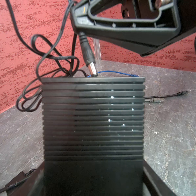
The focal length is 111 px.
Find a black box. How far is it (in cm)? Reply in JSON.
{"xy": [93, 118], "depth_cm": 7.0}
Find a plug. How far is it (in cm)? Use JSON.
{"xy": [89, 56], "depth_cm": 8.7}
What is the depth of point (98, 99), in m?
0.069
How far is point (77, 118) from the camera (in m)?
0.070
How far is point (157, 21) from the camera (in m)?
0.084
